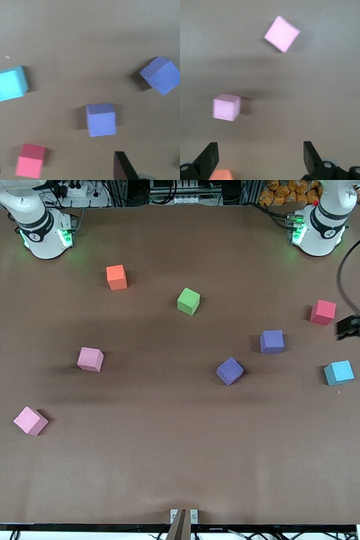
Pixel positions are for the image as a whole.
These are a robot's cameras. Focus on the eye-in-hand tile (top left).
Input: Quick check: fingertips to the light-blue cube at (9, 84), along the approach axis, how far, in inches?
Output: Measured along the approach axis, the fingertips are short of the light-blue cube at (9, 84) by 10.5 inches.
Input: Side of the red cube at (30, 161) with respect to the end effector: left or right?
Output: Aligning the TCP with the red cube at (30, 161) requires a shift to the left.
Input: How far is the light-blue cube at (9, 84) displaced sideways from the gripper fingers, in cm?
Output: Measured left/right from the fingertips, the light-blue cube at (9, 84) sits 12.2 centimetres left.
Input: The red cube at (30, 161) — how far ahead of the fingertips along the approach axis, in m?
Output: Moving straight along its axis, the tool tip reaches the level of the red cube at (30, 161) after 0.315 metres.
